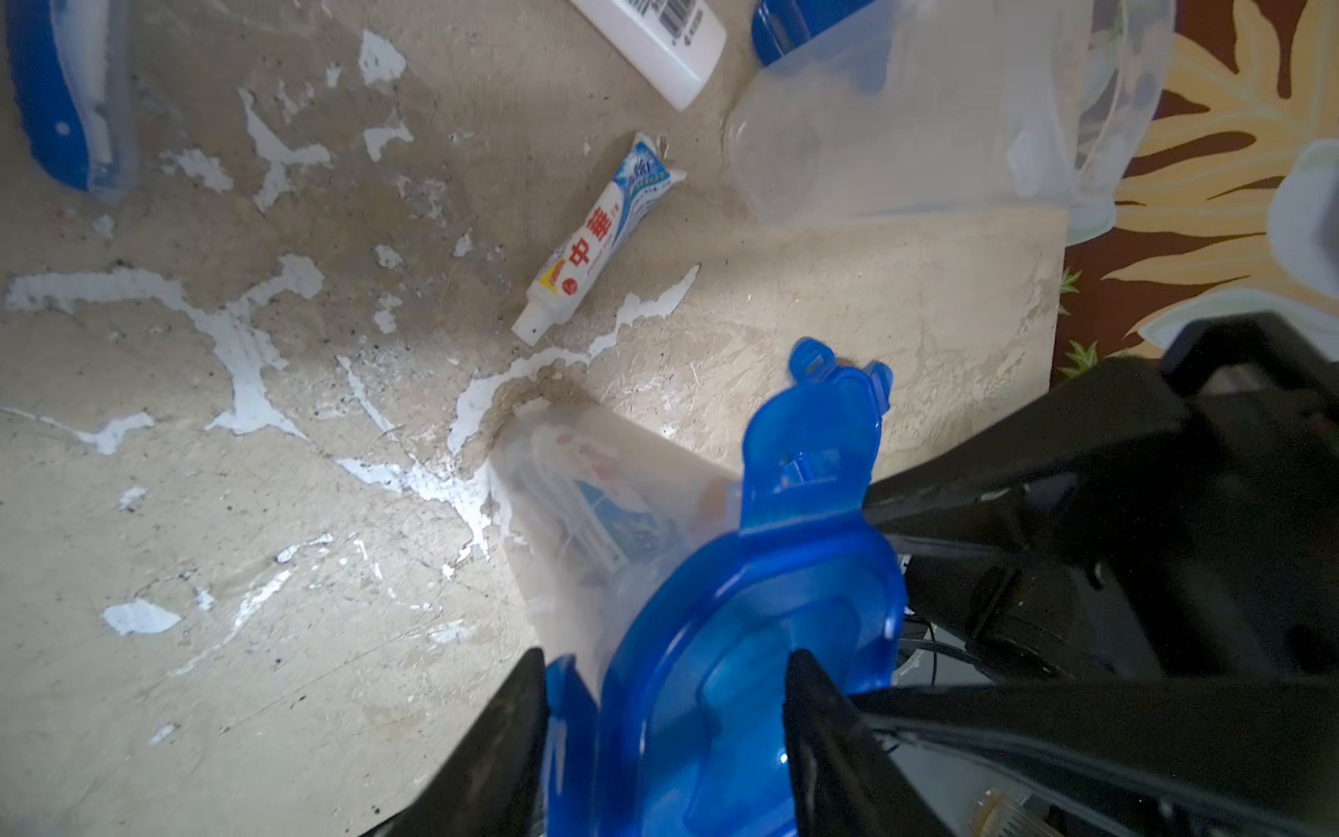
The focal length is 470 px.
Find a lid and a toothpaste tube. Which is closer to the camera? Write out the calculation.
Lid: pixel (797, 582), depth ≈ 9.2 cm
Toothpaste tube: pixel (644, 178), depth ≈ 20.0 cm
Depths: 9.2 < 20.0
Answer: lid
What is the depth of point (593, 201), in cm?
20.5
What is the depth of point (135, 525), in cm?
15.0
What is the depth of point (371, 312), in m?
0.171
